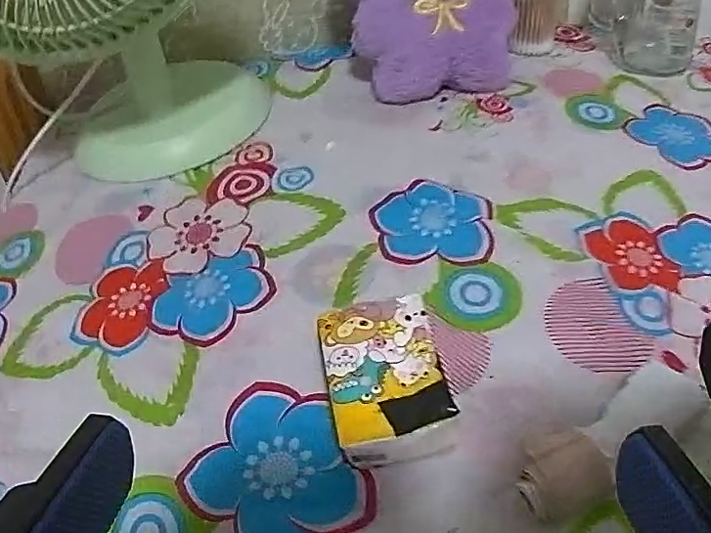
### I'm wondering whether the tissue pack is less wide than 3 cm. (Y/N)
N

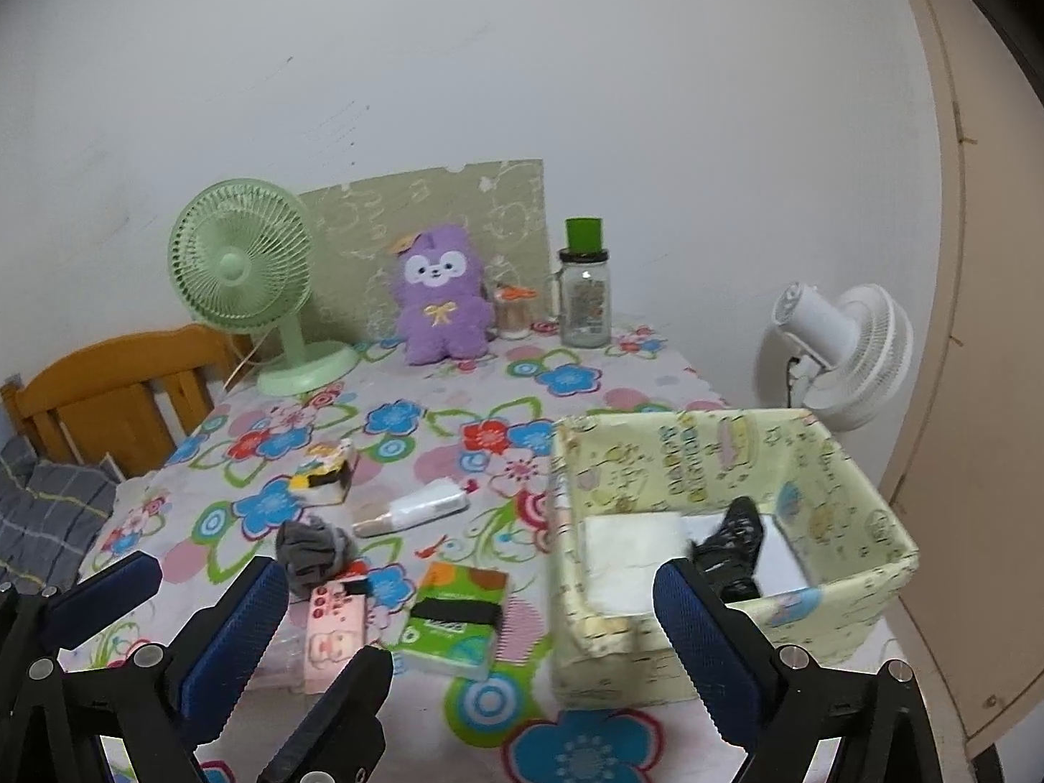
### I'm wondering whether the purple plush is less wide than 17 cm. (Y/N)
Y

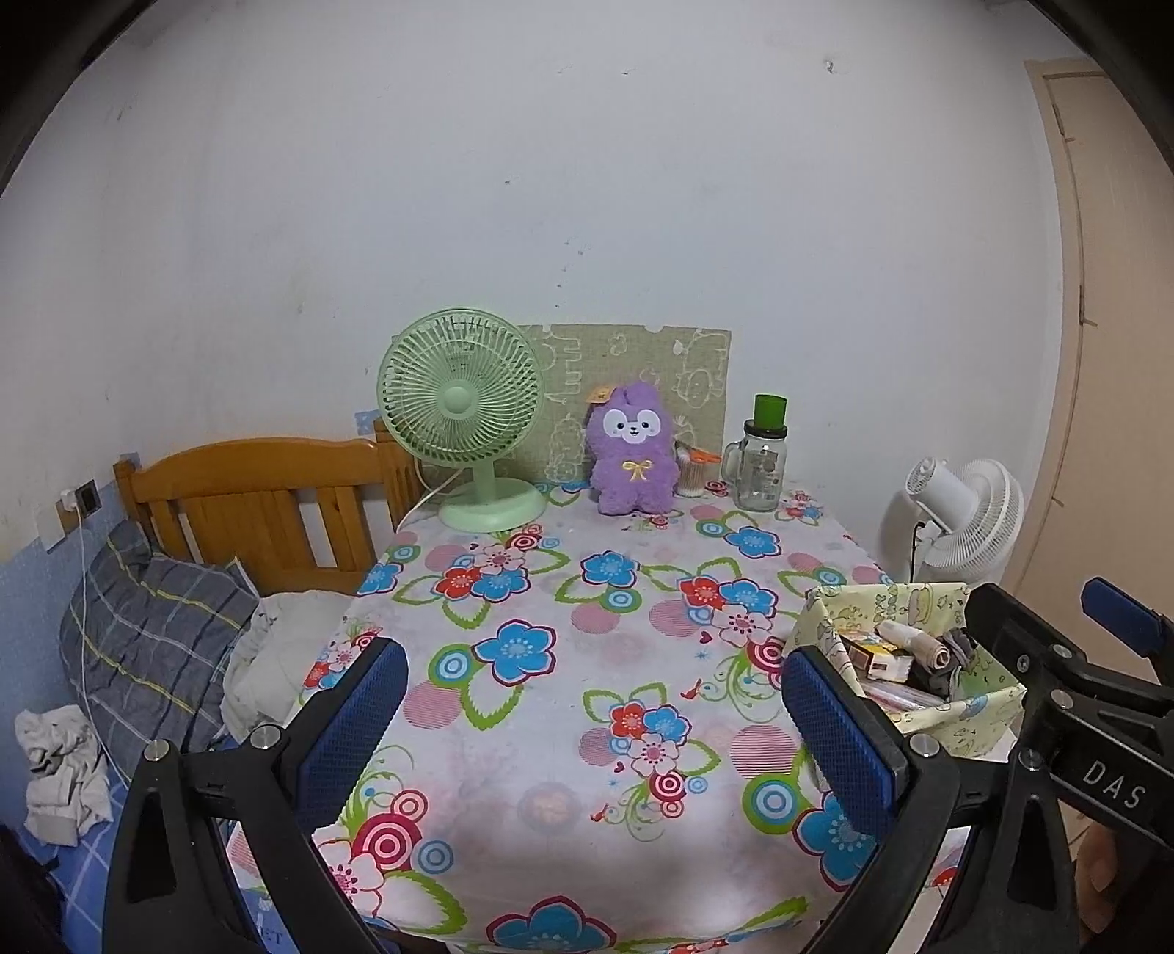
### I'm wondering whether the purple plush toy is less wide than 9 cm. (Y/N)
N

